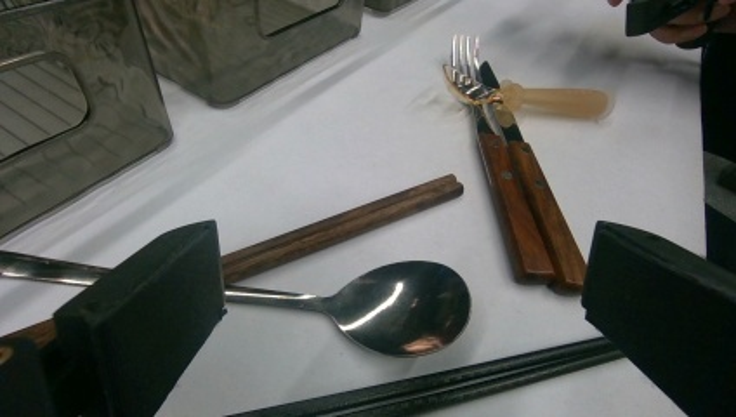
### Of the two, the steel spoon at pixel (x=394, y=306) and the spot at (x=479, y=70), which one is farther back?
the spot at (x=479, y=70)

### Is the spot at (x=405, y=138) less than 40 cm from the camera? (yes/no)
yes

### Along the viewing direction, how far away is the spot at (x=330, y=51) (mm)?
284 mm

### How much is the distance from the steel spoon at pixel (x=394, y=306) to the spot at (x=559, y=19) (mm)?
393 mm

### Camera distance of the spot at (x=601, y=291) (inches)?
3.3 in

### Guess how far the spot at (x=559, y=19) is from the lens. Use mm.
393 mm

